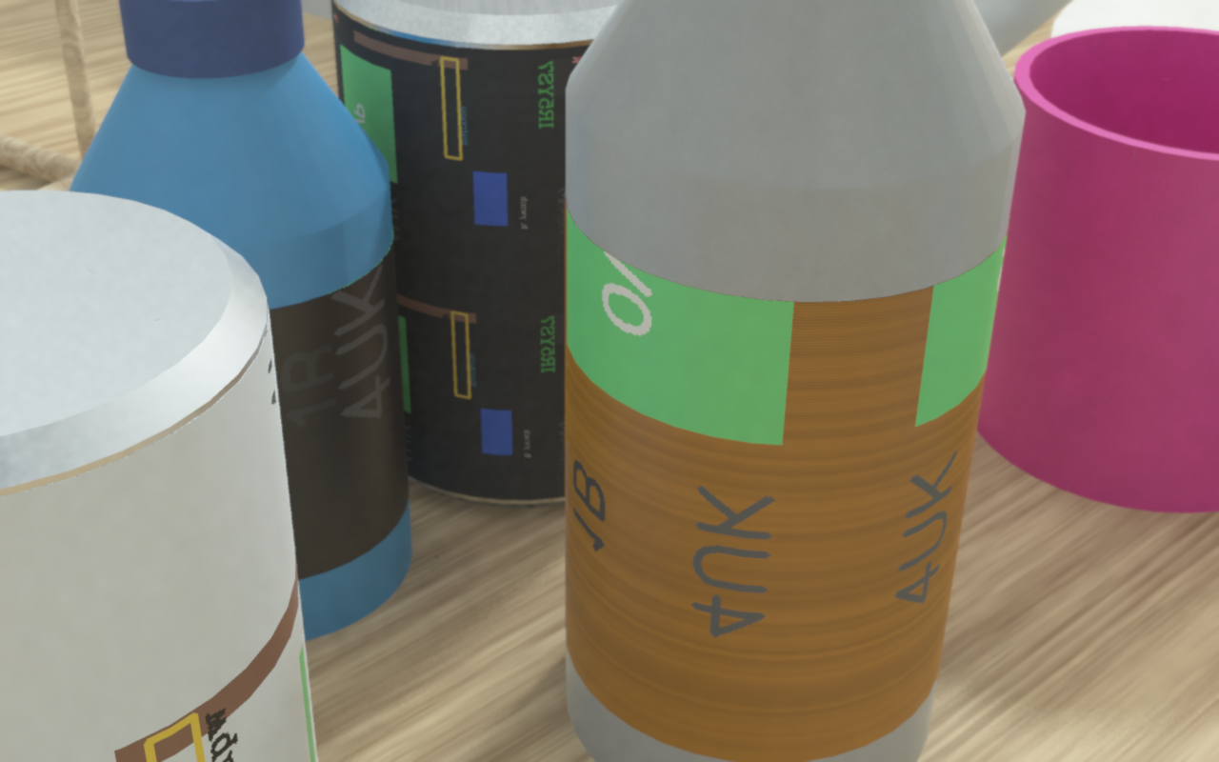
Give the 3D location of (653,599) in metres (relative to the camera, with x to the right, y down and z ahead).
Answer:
(0.007, 0.035, 0.259)

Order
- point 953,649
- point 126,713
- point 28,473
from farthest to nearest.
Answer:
point 953,649 > point 126,713 > point 28,473

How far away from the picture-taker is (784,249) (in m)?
0.22

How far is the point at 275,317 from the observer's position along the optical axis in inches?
10.98

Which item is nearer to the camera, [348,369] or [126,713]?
[126,713]

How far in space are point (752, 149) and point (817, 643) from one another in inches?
3.28

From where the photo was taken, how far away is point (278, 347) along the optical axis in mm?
282

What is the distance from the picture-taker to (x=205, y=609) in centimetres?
20.2

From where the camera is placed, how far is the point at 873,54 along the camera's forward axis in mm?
216

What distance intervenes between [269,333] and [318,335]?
0.07m

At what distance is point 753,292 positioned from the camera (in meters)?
0.22

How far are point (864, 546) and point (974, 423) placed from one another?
0.03m

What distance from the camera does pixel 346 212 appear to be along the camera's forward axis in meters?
0.28

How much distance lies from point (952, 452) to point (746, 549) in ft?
0.12

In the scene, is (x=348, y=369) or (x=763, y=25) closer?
(x=763, y=25)

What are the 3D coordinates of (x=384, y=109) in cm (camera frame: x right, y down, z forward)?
(-4.3, -5.2, 31.1)

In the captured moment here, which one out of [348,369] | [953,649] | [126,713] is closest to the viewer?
[126,713]

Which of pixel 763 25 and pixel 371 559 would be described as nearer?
pixel 763 25

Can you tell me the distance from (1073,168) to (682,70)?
0.14m

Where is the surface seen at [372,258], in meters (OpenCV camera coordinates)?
(-0.042, -0.022, 0.290)

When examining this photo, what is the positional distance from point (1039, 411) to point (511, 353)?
0.389 ft

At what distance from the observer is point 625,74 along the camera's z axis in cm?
22.7

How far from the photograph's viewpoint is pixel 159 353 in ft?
0.63
